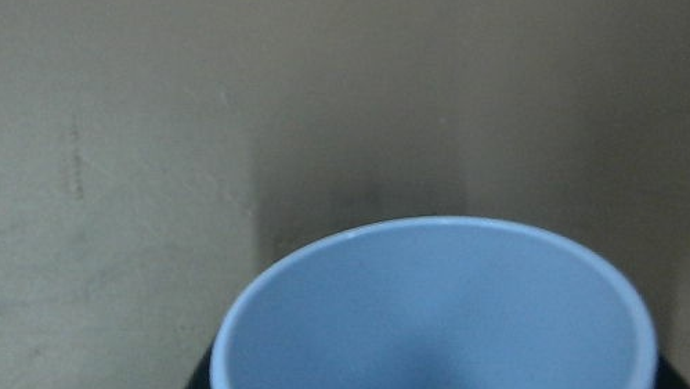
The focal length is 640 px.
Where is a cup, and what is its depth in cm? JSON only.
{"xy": [418, 326], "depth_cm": 15.0}
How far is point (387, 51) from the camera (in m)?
0.157
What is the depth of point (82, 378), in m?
0.165
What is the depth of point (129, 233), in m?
0.160
